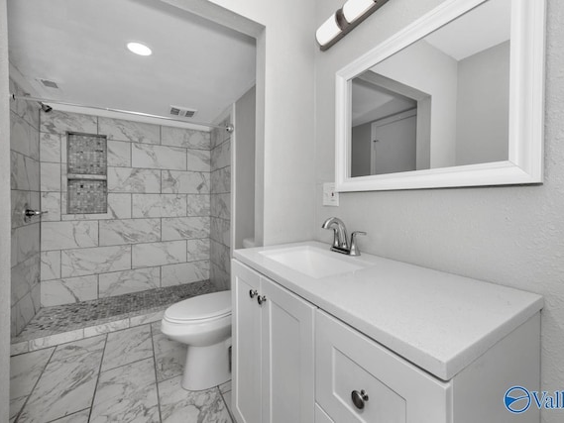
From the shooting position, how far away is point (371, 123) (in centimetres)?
114

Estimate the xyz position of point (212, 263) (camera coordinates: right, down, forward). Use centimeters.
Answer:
(-93, 70, 324)

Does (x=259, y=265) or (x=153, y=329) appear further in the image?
(x=153, y=329)

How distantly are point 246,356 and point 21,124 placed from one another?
8.70 feet

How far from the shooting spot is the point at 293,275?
0.78 m

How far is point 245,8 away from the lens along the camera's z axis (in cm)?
126

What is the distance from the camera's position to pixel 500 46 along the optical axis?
0.69 m

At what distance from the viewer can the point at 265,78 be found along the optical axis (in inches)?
52.3

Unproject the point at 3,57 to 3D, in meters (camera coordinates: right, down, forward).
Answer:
(-1.03, -0.57, 0.92)

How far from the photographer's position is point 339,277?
0.76 m

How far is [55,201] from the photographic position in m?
2.58

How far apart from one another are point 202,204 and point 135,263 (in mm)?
1058

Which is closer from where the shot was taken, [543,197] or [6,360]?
[543,197]

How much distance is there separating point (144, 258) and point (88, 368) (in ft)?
4.56

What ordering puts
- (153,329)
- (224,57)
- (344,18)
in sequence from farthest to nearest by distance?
(153,329) → (224,57) → (344,18)

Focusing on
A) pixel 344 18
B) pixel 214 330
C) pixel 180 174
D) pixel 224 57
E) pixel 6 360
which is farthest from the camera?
pixel 180 174

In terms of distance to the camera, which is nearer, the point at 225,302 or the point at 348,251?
the point at 348,251

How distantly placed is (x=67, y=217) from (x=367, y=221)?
311 centimetres

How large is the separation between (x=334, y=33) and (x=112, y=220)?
9.67 ft

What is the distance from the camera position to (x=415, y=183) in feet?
2.96

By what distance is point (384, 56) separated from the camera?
104 centimetres

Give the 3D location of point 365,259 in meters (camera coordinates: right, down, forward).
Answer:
(0.37, 0.21, 1.03)

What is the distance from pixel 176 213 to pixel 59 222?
1.13 m
